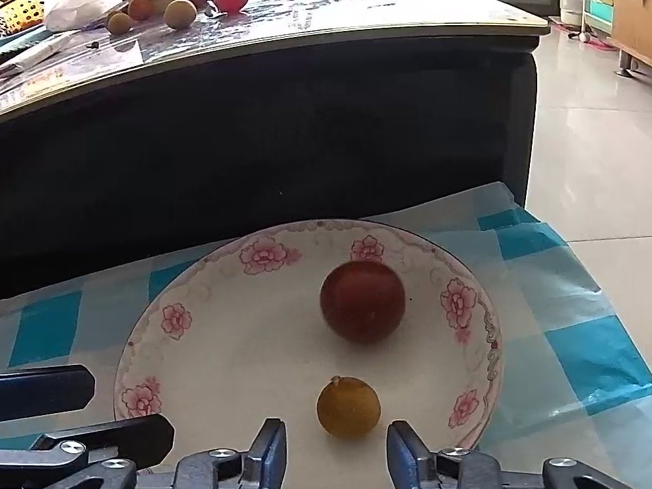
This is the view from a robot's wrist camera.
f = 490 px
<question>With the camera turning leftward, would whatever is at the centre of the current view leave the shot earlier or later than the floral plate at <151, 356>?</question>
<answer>earlier</answer>
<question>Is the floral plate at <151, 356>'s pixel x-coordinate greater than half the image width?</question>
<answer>no</answer>
